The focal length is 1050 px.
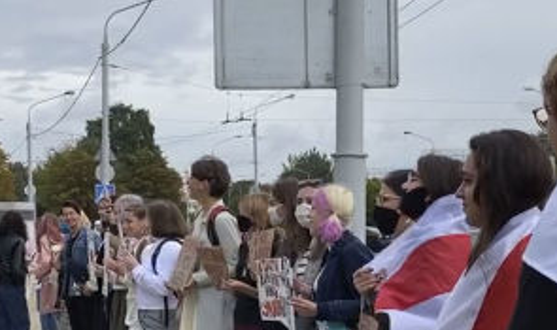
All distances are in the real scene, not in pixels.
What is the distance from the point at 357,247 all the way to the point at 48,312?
31.4ft

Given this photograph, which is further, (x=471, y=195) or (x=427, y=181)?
(x=427, y=181)

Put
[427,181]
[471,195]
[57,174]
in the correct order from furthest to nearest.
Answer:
1. [57,174]
2. [427,181]
3. [471,195]

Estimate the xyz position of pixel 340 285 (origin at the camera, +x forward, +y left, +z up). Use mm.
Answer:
(5000, -300, -581)

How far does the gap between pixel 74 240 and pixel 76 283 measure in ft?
1.56

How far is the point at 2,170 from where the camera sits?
73338mm

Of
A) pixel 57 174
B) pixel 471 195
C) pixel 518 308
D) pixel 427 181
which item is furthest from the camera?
pixel 57 174

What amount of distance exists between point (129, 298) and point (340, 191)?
10.7ft

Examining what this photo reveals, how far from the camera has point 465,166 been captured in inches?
120

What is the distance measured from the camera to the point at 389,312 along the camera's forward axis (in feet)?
12.8

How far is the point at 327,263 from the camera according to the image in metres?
5.12

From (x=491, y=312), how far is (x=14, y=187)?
7595cm

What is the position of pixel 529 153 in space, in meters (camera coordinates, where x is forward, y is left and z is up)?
(2.92, -0.70, 0.03)

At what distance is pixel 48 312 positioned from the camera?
13869mm

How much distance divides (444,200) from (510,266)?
127 centimetres

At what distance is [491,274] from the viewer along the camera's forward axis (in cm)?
277

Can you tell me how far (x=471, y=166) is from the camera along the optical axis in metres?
2.99

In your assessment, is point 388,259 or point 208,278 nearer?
point 388,259

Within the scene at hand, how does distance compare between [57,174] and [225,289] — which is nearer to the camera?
[225,289]

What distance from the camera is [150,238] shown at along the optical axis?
7741mm

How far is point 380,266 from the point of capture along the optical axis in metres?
4.17

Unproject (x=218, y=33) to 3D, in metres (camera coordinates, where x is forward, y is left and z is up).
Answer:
(6.16, 0.35, 0.77)

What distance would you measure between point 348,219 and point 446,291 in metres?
1.46
